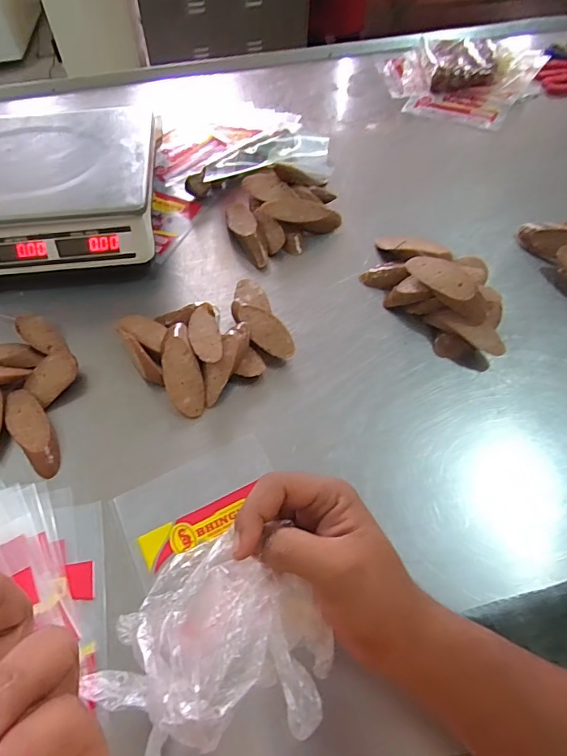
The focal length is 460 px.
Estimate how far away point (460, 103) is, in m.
0.768
